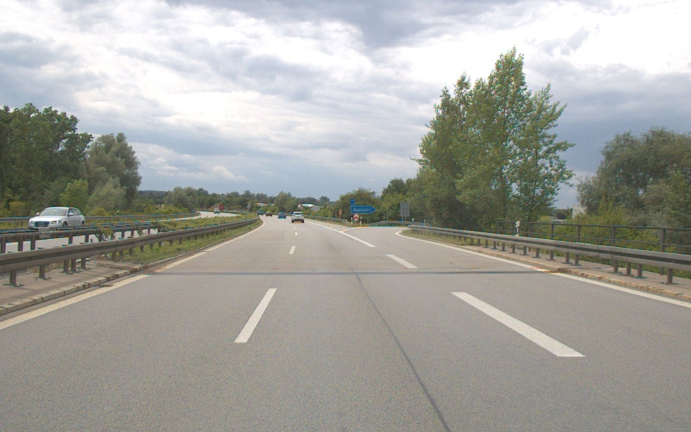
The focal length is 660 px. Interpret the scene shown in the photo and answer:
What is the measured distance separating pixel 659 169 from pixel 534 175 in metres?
38.8

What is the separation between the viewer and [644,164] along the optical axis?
68.3 m

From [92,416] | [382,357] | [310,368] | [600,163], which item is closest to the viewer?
[92,416]

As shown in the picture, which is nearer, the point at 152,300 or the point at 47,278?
the point at 152,300

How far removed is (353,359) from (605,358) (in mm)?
2705

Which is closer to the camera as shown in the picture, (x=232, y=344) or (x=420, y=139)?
(x=232, y=344)

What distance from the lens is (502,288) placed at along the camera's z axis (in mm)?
14044

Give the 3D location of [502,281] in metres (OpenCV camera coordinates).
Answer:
(3.72, 1.47, 15.72)

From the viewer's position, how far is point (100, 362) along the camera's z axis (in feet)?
23.0

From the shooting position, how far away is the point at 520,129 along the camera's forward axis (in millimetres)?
40229

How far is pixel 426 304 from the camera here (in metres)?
11.7

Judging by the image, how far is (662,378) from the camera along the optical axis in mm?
6295

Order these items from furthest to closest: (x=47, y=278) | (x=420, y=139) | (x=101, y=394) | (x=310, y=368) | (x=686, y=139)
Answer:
(x=686, y=139) → (x=420, y=139) → (x=47, y=278) → (x=310, y=368) → (x=101, y=394)

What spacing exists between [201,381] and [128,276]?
11379 mm

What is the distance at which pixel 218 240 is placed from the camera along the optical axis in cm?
3557

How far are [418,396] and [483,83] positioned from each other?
3456cm

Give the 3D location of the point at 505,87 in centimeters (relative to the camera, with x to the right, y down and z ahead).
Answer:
(934, -711, 3852)

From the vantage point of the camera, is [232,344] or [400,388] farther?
[232,344]

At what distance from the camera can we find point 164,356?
24.2ft

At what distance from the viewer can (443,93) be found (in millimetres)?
49653

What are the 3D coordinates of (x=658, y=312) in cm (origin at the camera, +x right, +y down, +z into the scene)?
(498, 146, 1056)

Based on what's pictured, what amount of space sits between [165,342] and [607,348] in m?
5.30

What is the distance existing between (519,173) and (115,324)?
31.2 metres
